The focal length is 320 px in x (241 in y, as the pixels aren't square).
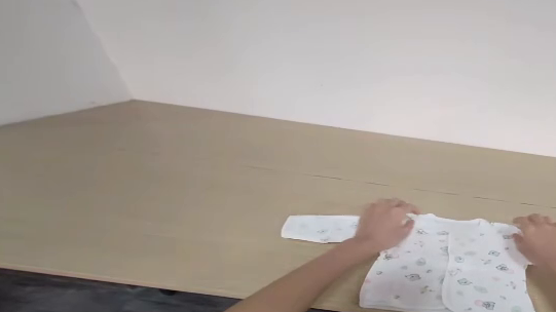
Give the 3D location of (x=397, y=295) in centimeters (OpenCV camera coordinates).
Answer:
(12.6, 22.7, 37.0)

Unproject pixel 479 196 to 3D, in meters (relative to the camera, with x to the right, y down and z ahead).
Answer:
(0.387, 0.081, 0.608)

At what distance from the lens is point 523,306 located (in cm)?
29.6

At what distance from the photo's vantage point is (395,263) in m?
0.438

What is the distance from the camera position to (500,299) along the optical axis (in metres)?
0.317

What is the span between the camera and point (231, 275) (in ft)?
1.624

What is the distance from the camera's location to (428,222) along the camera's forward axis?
0.525m

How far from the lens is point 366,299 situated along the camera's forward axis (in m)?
0.372

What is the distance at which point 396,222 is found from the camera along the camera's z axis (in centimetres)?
42.2

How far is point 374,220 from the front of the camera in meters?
0.434

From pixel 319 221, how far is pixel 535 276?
380 millimetres

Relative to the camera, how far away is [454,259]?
0.415 meters

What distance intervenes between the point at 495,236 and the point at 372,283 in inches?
9.82

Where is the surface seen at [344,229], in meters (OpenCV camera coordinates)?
(0.087, 0.148, 0.544)
